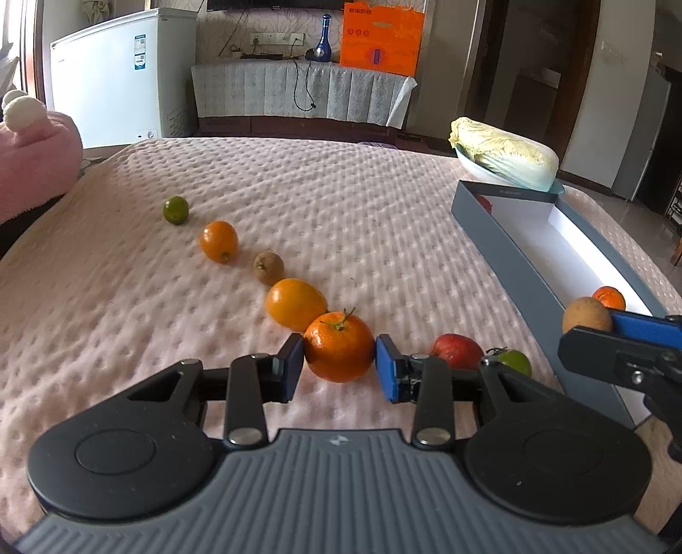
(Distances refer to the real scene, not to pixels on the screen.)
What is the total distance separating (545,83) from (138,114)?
3262 millimetres

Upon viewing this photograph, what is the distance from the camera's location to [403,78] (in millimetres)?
1432

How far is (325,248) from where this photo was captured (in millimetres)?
275

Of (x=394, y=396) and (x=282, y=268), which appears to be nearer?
(x=394, y=396)

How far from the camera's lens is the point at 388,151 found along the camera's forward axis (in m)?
0.489

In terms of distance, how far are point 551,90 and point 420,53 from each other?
5.254 feet

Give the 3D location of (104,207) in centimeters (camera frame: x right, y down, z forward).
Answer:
(-27.1, -6.8, 28.6)

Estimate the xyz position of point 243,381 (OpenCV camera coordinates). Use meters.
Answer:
(-0.029, 0.034, 0.086)

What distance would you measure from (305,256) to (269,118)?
160.7 cm

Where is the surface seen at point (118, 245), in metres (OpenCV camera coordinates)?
(-0.207, -0.020, 0.243)

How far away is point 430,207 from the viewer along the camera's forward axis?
35.9cm

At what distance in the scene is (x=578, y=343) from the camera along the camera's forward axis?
0.317 feet

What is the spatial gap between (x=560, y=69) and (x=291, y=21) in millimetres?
3020

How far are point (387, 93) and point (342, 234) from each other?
1519mm

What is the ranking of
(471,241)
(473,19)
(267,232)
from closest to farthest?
(267,232), (471,241), (473,19)

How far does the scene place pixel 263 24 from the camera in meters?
1.544

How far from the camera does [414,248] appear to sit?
0.951ft

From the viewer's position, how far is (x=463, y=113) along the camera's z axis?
1.916 metres

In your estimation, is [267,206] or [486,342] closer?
[486,342]

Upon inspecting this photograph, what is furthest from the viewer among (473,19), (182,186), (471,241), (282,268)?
(473,19)

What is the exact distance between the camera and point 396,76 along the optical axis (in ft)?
4.679

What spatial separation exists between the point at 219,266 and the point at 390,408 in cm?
16.7
